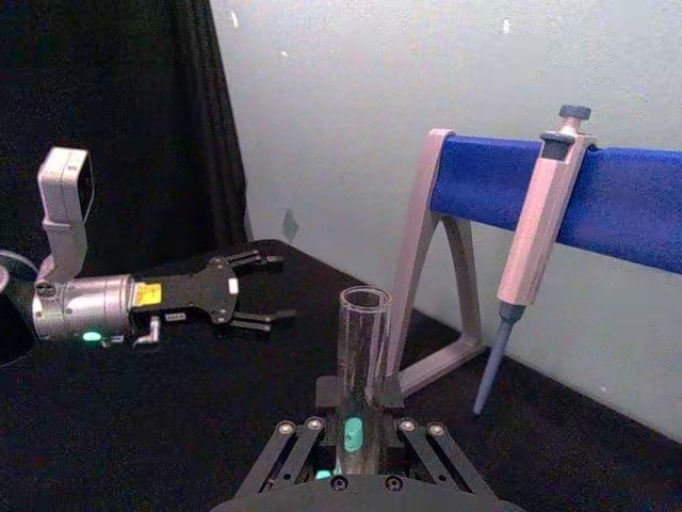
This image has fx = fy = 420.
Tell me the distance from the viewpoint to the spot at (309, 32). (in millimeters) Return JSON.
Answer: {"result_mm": 662}
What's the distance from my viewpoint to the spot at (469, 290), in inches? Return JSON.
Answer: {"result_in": 18.6}
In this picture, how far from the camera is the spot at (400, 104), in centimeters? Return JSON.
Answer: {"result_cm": 55.4}
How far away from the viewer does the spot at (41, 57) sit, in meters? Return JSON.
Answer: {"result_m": 0.766}
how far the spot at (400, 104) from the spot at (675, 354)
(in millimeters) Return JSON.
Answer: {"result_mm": 406}
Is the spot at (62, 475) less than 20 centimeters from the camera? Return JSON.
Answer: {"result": false}
